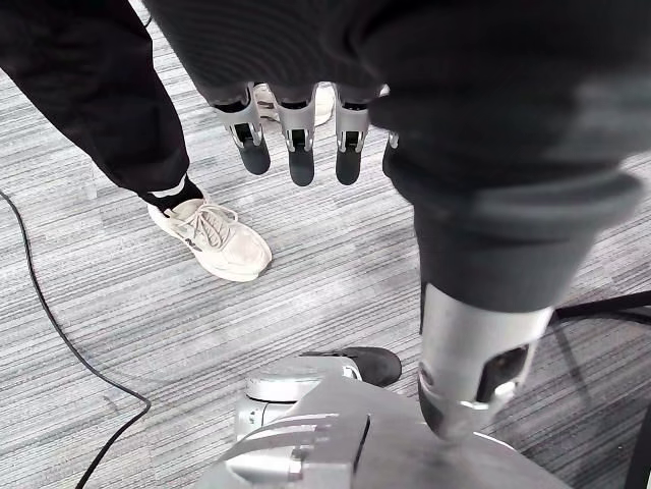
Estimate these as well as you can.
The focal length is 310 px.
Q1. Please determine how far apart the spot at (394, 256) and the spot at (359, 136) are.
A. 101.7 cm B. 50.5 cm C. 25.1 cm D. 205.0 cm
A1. B. 50.5 cm

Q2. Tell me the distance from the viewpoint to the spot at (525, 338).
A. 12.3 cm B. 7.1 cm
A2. B. 7.1 cm

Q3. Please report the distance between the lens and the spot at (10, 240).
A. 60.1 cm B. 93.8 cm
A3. A. 60.1 cm

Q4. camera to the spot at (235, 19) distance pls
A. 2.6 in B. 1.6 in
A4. A. 2.6 in

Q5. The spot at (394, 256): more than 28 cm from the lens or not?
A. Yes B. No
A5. A. Yes

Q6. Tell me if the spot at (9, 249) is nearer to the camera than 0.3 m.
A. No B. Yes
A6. A. No

